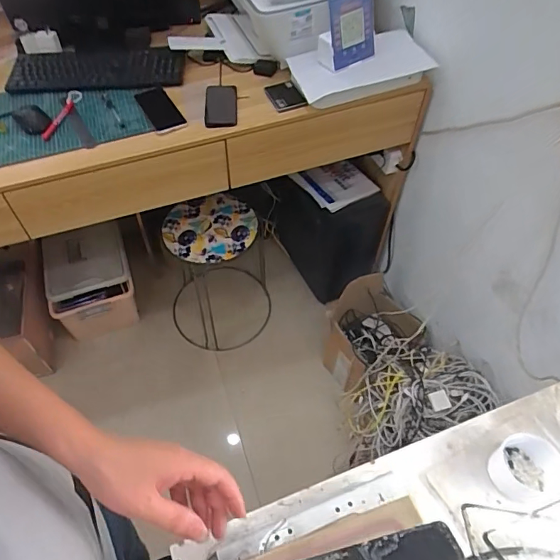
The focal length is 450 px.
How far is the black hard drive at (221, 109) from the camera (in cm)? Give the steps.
Opposite edges: (221, 84), (221, 127)
Physical size ≈ 9.7 cm
Size in pixels = 127 - 84 = 43 px
Depth = focal length * physical size / size in pixels = 450 * 9.7 / 43 = 101.5 cm
